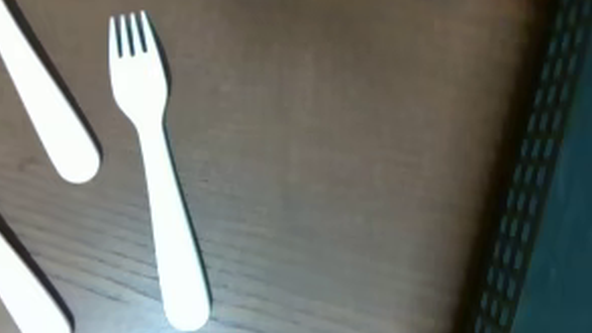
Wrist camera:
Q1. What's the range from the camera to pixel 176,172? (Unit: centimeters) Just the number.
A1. 32.6

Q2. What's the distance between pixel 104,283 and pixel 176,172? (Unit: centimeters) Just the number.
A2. 6.7

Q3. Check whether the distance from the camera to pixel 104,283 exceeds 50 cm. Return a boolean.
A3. false

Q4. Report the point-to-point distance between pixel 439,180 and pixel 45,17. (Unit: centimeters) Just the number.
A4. 21.4

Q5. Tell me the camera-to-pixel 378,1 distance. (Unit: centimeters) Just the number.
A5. 32.9

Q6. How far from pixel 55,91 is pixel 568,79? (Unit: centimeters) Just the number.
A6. 23.4

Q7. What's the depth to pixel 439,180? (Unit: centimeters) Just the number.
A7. 33.4

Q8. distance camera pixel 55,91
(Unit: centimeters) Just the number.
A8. 31.6

